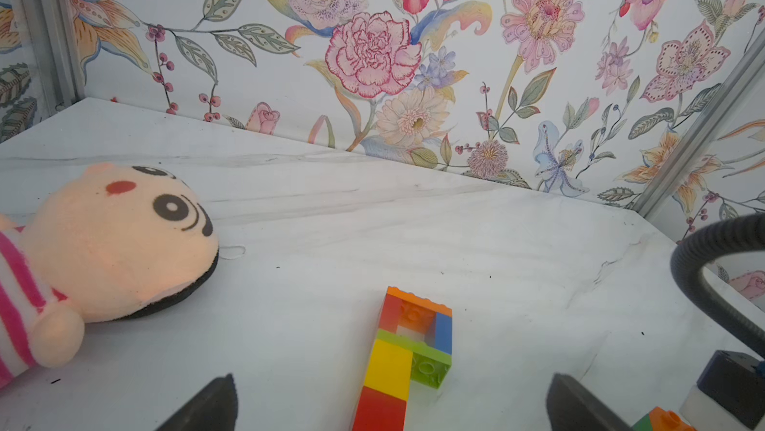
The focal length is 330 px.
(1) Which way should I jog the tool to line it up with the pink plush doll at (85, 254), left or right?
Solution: I'd say left.
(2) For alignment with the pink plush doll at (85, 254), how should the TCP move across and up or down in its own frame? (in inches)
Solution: To line the gripper up with the pink plush doll at (85, 254) in its own frame, it should move 7.2 in to the left and 0.8 in down.
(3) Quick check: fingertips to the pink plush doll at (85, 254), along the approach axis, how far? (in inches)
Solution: The pink plush doll at (85, 254) is 3.9 in ahead.
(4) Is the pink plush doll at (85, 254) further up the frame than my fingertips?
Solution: Yes.
